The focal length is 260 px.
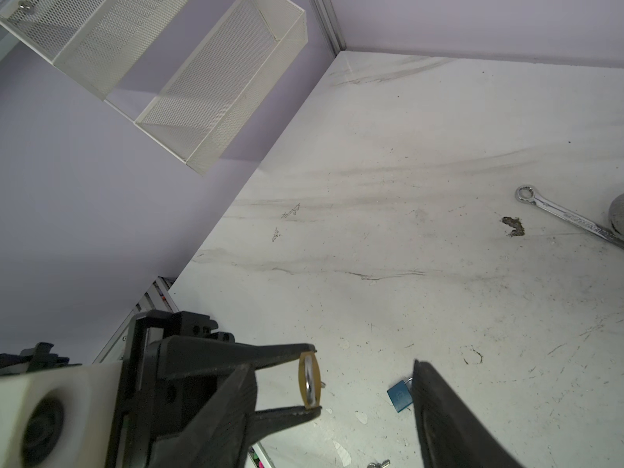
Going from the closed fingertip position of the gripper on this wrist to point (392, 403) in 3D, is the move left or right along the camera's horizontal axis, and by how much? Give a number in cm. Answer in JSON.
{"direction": "right", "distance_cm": 9.6}

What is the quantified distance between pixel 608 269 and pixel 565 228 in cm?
5.8

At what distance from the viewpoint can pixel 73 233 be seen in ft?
1.65

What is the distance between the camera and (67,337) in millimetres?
571

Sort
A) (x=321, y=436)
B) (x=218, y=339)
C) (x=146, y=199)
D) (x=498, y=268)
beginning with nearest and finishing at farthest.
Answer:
(x=218, y=339) → (x=498, y=268) → (x=321, y=436) → (x=146, y=199)

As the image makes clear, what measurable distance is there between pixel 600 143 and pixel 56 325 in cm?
94.6

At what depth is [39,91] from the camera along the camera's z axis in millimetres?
403

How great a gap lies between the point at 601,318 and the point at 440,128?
0.33 meters

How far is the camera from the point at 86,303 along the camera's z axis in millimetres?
568

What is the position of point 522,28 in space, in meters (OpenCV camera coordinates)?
(0.351, -0.321, 0.404)

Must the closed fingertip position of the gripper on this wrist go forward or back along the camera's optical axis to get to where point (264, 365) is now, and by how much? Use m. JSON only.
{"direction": "forward", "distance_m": 0.051}

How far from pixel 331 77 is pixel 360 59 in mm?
80

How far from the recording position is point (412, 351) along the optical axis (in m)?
0.34

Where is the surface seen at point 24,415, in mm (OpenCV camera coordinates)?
(-82, 49, 83)

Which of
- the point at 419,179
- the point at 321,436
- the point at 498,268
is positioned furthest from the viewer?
the point at 419,179

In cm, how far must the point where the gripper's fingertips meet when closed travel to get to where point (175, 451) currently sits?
4.9

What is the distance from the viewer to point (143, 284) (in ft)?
2.06

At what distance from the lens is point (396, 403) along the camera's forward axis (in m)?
0.32

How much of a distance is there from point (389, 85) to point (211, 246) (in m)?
0.51

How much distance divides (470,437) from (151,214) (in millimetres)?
638

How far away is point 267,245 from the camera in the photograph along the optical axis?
20.97 inches

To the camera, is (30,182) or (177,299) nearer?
(30,182)

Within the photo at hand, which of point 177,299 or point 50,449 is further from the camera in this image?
point 177,299

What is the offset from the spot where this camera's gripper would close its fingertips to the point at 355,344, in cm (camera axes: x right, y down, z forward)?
(5.7, 10.1, 28.2)

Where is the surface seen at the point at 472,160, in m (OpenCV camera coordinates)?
(0.254, -0.110, 0.395)

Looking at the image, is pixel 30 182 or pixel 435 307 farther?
pixel 30 182

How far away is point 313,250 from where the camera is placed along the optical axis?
0.47 meters
